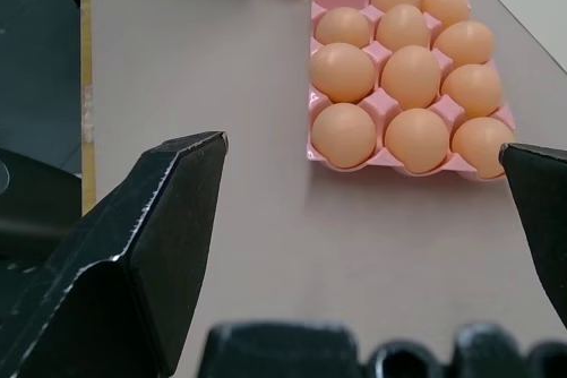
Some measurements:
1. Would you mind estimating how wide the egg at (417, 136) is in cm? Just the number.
3.8
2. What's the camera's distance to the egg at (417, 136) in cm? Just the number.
26.1
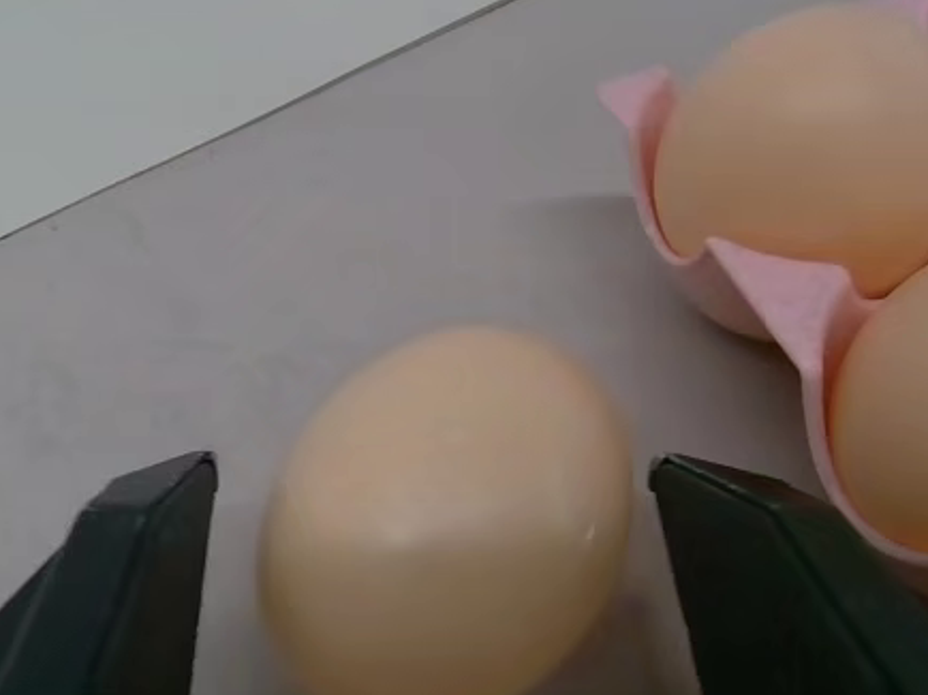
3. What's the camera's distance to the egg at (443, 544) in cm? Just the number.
8.3
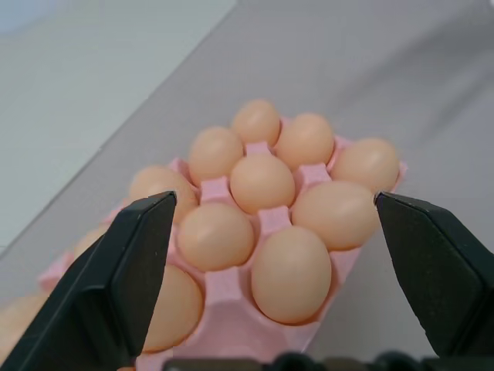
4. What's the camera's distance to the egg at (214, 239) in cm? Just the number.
15.0
